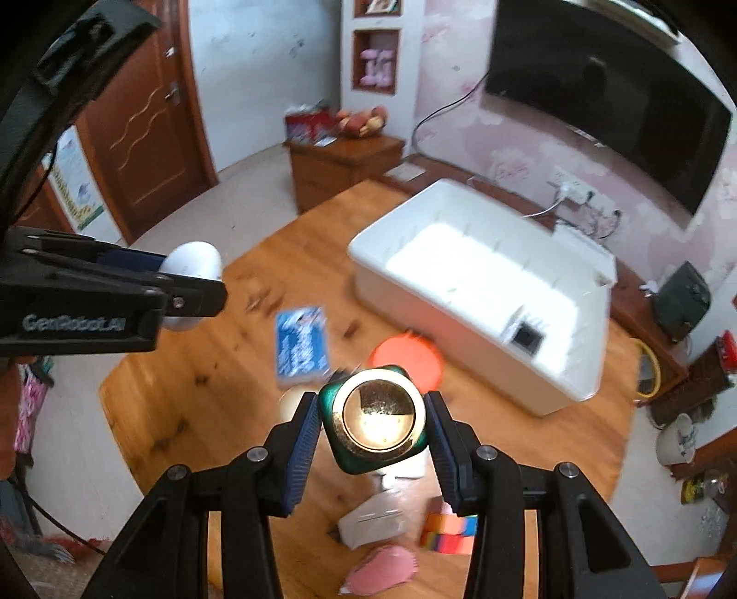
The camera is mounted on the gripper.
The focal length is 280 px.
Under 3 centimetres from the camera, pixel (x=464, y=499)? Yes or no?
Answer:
No.
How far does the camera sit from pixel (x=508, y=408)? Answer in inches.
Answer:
Roughly 11.5 inches.
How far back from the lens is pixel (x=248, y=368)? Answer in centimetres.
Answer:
Roughly 30.7 centimetres.
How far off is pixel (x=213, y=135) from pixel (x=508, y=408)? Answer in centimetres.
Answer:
Roughly 244.4 centimetres.
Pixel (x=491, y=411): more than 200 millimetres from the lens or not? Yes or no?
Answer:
Yes.
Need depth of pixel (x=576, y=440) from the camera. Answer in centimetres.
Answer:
Roughly 26.6 centimetres.
